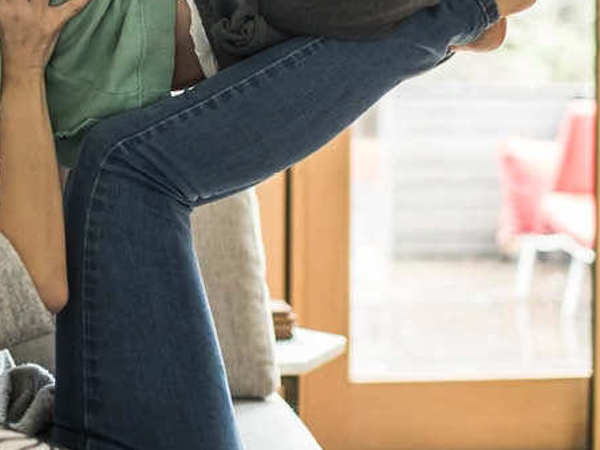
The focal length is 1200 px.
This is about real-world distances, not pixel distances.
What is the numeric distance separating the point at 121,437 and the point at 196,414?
3.0 inches

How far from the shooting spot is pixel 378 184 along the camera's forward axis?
3160mm

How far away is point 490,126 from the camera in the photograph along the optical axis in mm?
3242

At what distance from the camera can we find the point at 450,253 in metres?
3.26

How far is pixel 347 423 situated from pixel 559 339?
62 cm

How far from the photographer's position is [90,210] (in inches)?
45.8

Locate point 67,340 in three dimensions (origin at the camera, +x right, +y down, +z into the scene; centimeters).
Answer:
(-23, 12, 118)

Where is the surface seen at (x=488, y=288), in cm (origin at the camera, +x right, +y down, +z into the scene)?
(49, 17, 330)

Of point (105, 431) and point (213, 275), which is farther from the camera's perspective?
point (213, 275)

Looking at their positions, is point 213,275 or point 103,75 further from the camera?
point 213,275

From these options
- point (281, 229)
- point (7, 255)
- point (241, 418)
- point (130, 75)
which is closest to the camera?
point (7, 255)

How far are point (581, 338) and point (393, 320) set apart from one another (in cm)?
52

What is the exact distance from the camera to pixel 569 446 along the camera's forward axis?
3297 millimetres

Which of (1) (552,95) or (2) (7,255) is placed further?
(1) (552,95)

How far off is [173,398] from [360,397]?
6.69 ft

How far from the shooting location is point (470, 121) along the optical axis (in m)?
3.23

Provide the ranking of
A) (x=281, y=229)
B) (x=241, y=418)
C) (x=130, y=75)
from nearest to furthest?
(x=130, y=75) → (x=241, y=418) → (x=281, y=229)

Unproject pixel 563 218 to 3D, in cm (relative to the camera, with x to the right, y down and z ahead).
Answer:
(68, -2, 329)

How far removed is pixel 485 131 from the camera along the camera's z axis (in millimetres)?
3241

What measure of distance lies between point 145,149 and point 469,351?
7.30 feet

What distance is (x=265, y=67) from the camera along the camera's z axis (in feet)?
4.06

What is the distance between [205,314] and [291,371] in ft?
2.71

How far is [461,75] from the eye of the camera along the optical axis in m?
3.20
